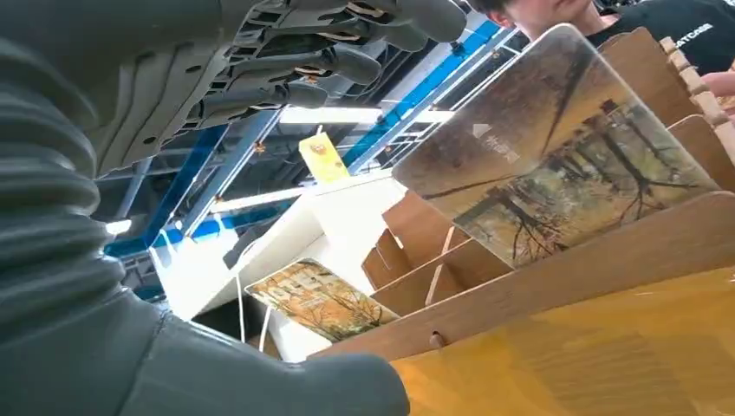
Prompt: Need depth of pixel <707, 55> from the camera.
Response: 595 mm

